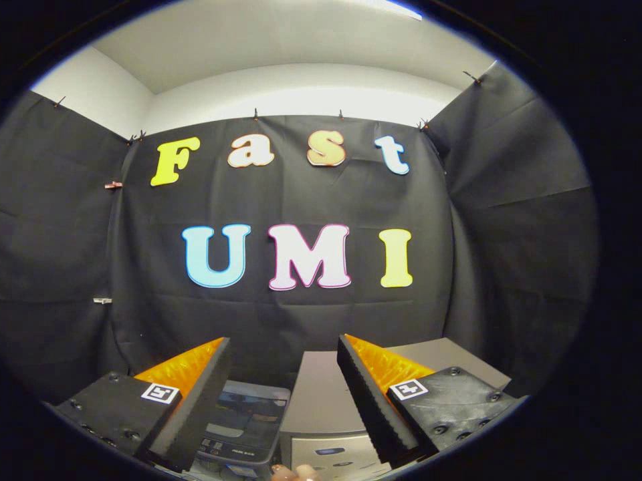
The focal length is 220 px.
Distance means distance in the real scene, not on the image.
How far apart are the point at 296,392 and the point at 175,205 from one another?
1.061 m

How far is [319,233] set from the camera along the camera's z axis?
0.983 m

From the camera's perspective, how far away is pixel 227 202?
95.4cm

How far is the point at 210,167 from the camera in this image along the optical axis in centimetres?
98.0

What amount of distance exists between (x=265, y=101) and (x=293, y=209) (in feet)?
3.404

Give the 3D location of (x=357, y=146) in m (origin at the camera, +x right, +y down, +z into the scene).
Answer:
(0.221, -0.597, 1.111)

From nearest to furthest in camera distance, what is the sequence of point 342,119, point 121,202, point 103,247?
point 103,247
point 121,202
point 342,119

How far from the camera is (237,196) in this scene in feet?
3.172

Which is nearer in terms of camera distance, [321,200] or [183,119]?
[321,200]

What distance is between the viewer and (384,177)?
1.088m

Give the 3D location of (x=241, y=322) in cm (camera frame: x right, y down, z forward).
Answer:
(-33.9, 41.3, 84.8)

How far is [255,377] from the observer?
79.8cm

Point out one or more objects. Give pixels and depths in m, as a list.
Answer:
- washing machine [319, 400]: 0.261 m

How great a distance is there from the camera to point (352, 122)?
115.2 centimetres

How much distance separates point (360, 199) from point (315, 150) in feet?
1.239

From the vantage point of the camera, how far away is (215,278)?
872mm

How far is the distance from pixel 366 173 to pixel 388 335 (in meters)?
0.924
